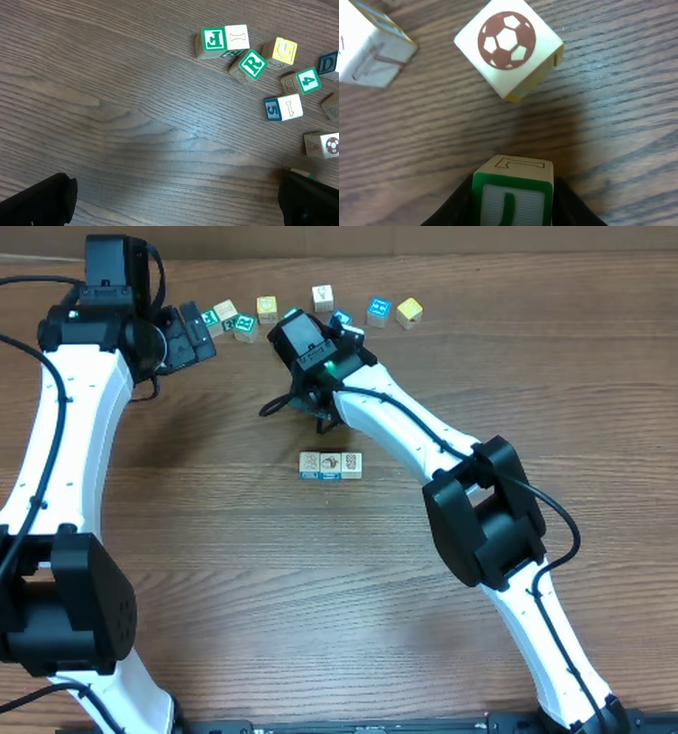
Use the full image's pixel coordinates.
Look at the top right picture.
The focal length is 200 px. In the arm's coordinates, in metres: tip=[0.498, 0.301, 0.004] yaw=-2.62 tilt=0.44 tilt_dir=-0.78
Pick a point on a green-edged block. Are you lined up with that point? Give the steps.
Green-edged block: pixel (513, 172)
Where the gripper would land: (521, 187)
Gap right in the image ≈ -0.001 m
Gap up in the image ≈ 0.013 m
Image right, in the arm's axes = (cos(yaw), sin(yaw)) = (cos(-2.62), sin(-2.62)) = (-0.867, -0.498)
Image up, in the arm's axes = (-sin(yaw), cos(yaw)) = (0.498, -0.867)
Move = gap right × image right + gap up × image up = -0.001 × (-0.867, -0.498) + 0.013 × (0.498, -0.867) = (0.007, -0.011) m
New position = tip + move = (0.498, 0.301) + (0.007, -0.011) = (0.505, 0.290) m
Distance to move = √(0.007² + (-0.011)²) = 0.013 m
Lined up (within 0.02 m)? 0.013 < 0.02, so yes
